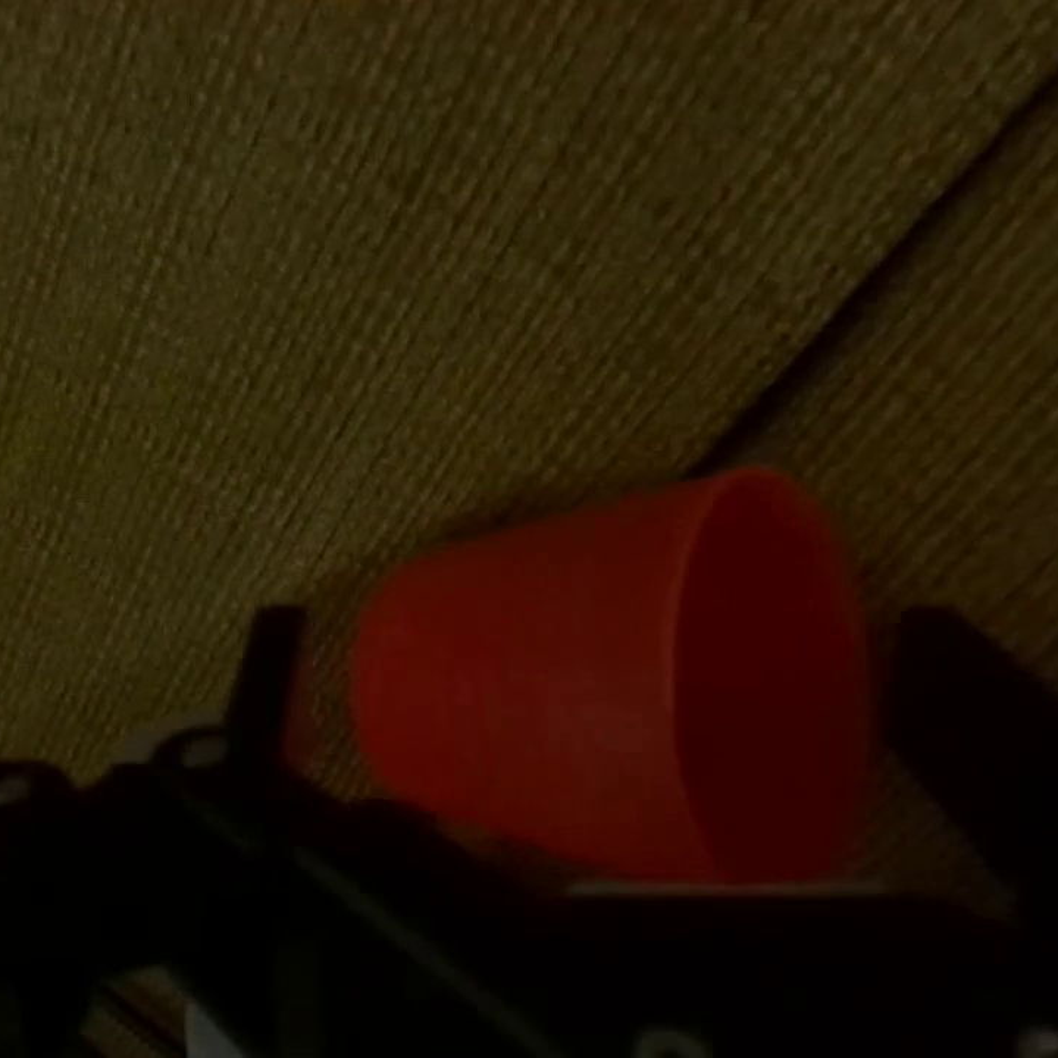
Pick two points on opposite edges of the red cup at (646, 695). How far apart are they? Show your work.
Actual span: about 9.9 cm
Endpoints: (361, 744), (866, 659)
Span in the image = sqrt((866 - 361)^2 + (744 - 659)^2) = 512 px
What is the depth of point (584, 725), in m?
0.172
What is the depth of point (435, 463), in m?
0.232
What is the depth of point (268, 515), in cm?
25.0
